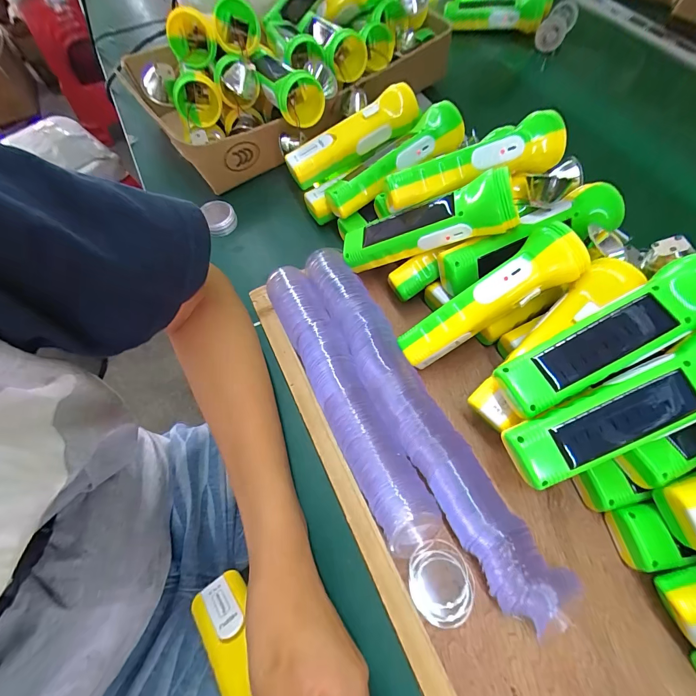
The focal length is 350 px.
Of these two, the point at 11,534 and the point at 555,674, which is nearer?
the point at 11,534

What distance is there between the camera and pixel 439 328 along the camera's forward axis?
30.4 centimetres

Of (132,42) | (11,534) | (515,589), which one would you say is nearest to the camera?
(11,534)

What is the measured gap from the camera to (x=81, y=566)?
312 mm

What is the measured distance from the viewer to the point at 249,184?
1.550ft

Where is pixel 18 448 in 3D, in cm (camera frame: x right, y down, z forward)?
(-18.6, 5.7, 19.9)

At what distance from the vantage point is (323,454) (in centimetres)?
30.2

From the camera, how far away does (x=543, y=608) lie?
0.234 metres

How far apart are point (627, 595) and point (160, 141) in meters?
0.770

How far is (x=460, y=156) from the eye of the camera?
318mm

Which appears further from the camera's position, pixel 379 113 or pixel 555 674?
pixel 379 113

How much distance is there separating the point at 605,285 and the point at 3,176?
0.386m

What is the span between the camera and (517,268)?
11.31 inches

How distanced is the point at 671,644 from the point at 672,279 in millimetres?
256

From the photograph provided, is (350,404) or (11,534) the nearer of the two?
(11,534)

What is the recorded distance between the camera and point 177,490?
1.363 ft

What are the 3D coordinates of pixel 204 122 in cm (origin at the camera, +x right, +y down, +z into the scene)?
(-17.4, -27.3, 42.7)

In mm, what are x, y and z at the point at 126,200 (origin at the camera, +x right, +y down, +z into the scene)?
(-130, -87, 207)

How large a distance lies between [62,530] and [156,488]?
0.087 m

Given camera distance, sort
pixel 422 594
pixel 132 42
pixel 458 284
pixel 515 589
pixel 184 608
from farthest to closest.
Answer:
pixel 132 42, pixel 184 608, pixel 458 284, pixel 422 594, pixel 515 589

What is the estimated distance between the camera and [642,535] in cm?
25.1

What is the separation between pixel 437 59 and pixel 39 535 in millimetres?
768

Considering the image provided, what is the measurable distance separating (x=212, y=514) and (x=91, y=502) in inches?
5.15
